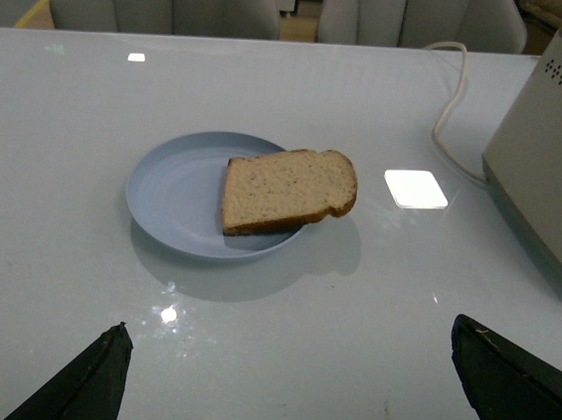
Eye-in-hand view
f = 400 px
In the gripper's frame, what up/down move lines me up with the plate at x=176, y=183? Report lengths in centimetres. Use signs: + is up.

-10.4

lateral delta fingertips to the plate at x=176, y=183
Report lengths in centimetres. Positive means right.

-8.5

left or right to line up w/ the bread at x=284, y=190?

right

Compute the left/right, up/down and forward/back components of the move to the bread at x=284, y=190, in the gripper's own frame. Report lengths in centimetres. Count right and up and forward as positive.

3.3, -9.2, 29.6

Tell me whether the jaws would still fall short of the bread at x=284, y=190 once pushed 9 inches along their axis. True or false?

True

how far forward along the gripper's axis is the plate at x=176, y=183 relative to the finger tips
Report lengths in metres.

0.343

